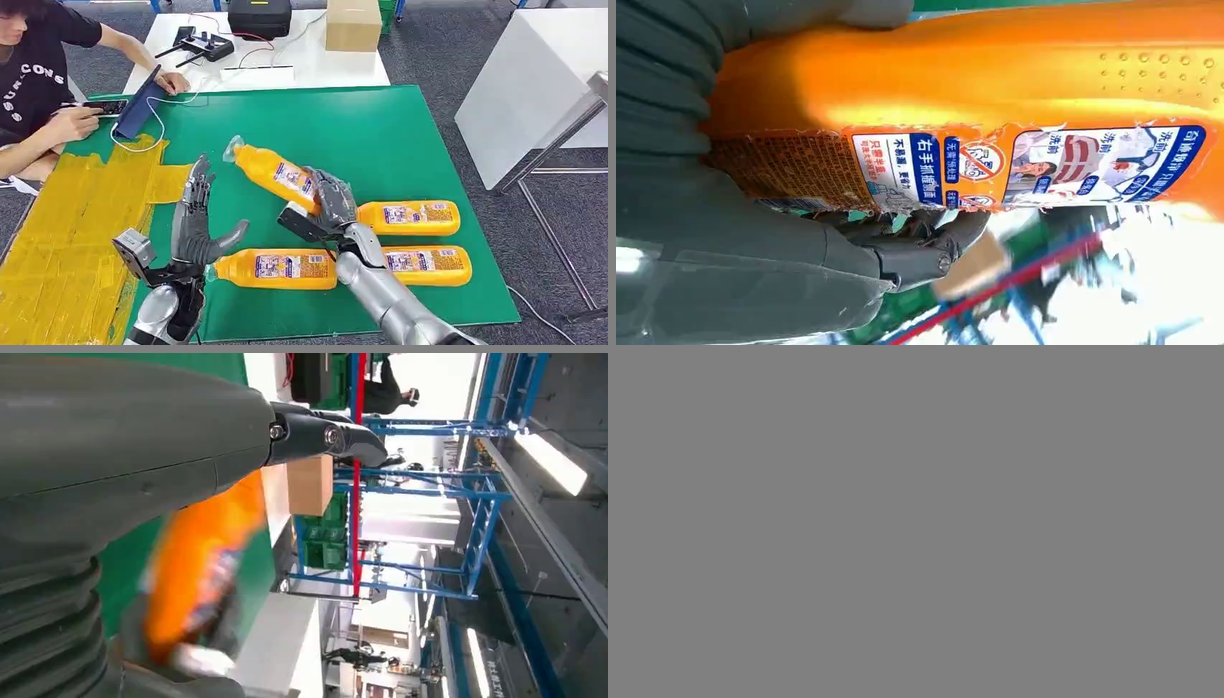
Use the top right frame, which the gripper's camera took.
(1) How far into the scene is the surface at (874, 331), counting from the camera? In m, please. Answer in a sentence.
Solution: In this image, the depth of the surface at (874, 331) is roughly 2.465 metres.
